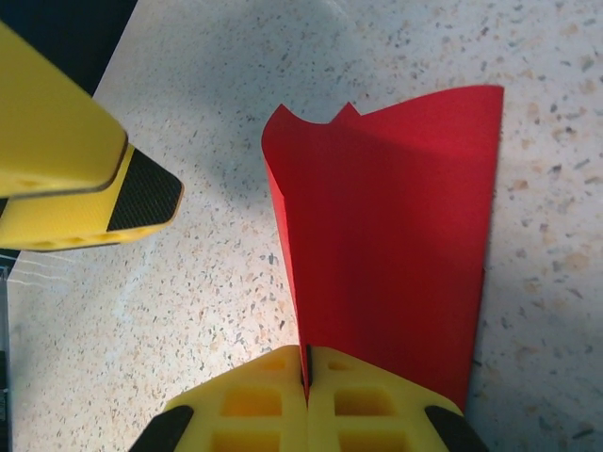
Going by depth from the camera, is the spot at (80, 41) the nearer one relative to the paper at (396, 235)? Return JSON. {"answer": false}
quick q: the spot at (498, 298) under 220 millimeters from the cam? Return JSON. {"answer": true}
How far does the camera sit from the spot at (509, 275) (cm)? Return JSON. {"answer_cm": 9.5}
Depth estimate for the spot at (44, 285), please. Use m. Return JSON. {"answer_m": 0.396}
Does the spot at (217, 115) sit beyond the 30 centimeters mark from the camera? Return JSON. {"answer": false}
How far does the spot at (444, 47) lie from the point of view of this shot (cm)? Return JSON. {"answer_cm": 13.2}
